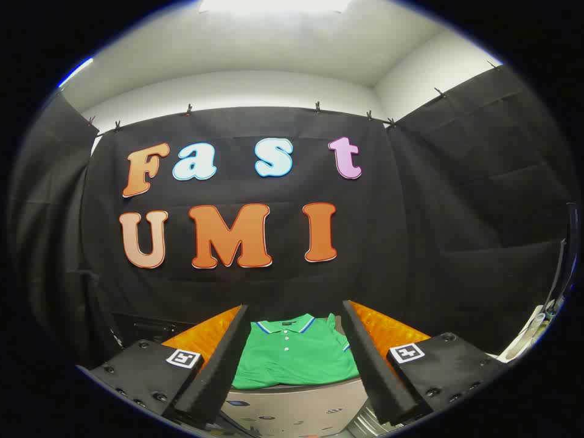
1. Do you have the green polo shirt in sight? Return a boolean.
true
